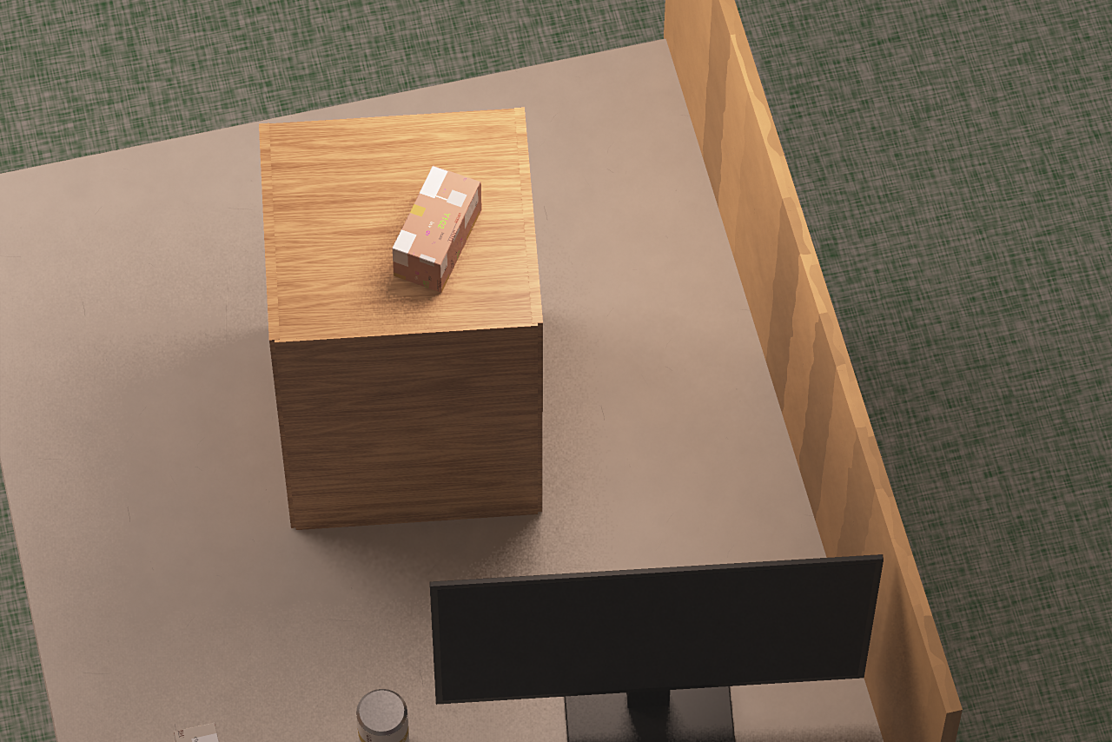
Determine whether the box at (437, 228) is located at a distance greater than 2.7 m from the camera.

Yes

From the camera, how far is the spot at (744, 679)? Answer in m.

5.31 m

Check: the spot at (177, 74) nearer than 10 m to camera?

Yes

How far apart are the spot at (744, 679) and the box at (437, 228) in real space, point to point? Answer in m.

0.74 m

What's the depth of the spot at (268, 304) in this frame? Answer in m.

5.10 m

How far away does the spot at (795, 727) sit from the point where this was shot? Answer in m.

5.38 m

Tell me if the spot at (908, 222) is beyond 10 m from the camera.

No

